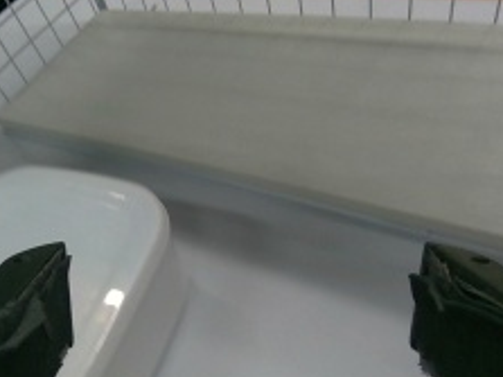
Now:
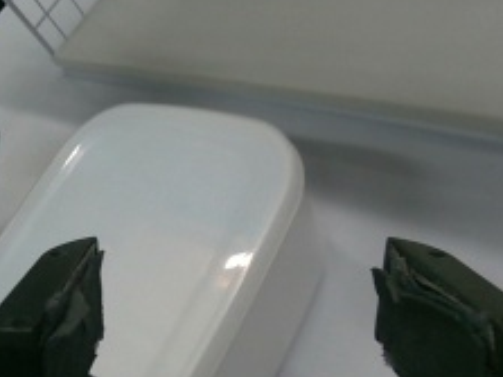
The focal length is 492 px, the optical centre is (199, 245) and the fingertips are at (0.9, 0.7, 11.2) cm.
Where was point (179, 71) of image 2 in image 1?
[110, 140]
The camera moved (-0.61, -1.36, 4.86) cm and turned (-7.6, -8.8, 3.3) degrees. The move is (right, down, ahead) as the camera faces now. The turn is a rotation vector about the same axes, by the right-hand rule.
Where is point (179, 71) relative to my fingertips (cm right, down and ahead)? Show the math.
Same point in image 1: (110, 140)
Lens distortion: small
Corrected for the turn = (110, 140) rotated by (7.6, 8.8, -3.3) degrees = (177, 75)
Shift in y = 75 - 71 = 4 px, too small to triangulate
Depth by eye ≈ 28.8 cm
Right of the camera = (x - centre x) * depth / focal length = (179 - 199) * 28.8 / 492 = -1.2 cm
Down from the camera = (y - centre y) * depth / focal length = (71 - 245) * 28.8 / 492 = -10.2 cm
From the fingertips = (right, down, depth) - fingertips = (-1.2, -10.2, 28.8) - (0.9, 0.7, 11.2) = (-2.1, -10.9, 17.6) cm
Would closing now pinch that exact spot? no
